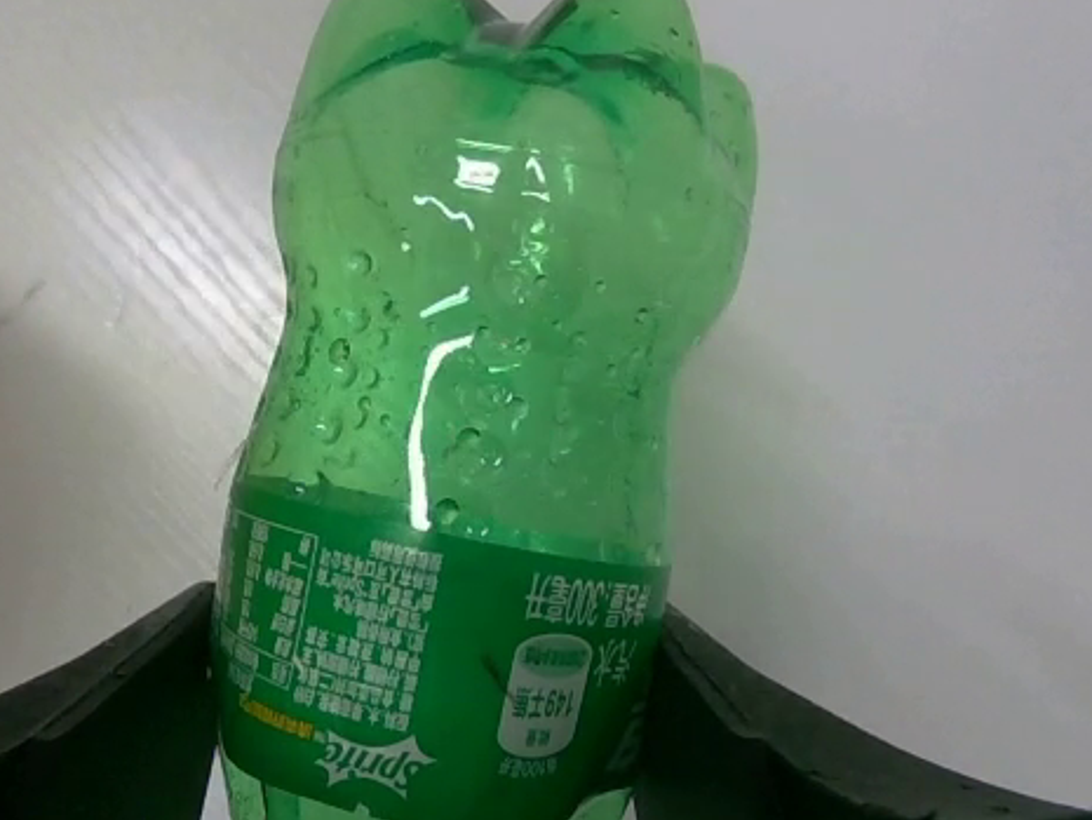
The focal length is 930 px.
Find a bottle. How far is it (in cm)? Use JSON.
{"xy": [513, 203], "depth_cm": 10.1}
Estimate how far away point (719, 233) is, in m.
0.110
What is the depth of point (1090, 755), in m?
0.205
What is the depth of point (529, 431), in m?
0.104
